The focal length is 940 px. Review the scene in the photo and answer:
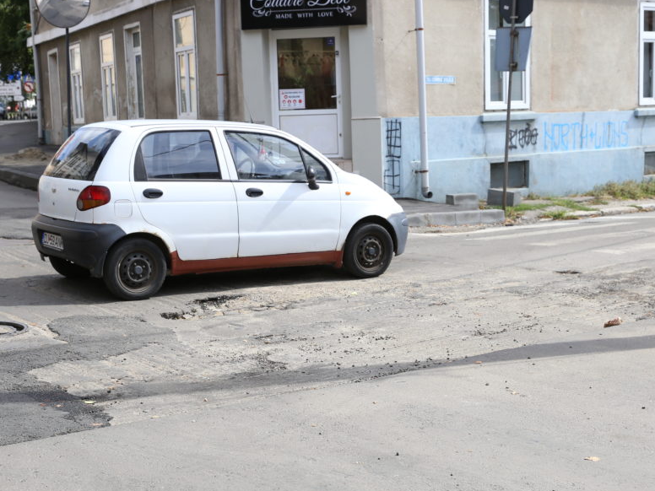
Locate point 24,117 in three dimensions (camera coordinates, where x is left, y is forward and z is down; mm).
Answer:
(22348, 68914, -9415)

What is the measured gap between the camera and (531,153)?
18.6 meters

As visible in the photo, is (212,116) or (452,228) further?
(212,116)

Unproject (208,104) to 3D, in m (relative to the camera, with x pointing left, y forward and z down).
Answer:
(2.31, 18.17, -2.74)

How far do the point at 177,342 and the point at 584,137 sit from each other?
1413 centimetres

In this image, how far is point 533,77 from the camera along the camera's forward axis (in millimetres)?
18635

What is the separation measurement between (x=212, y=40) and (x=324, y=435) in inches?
543

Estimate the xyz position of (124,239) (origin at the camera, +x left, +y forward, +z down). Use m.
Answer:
(1.84, 8.48, -0.06)

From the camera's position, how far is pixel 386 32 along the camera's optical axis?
16.5 meters

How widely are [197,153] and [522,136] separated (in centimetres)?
1088

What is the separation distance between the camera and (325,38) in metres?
16.8

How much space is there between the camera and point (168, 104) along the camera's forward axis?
20.2 metres

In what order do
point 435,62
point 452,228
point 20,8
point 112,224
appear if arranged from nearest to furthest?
point 112,224 → point 452,228 → point 435,62 → point 20,8

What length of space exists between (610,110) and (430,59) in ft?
15.9

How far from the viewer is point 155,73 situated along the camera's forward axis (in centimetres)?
2059

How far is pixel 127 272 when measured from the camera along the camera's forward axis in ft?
27.9

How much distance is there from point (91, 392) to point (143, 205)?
2959 mm

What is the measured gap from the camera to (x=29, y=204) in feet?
52.4

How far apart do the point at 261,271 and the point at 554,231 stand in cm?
533

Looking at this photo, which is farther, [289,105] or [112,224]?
[289,105]

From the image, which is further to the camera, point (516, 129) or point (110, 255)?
point (516, 129)

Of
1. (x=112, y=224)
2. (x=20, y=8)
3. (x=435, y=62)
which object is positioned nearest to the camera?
(x=112, y=224)

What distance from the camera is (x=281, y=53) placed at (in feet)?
55.7
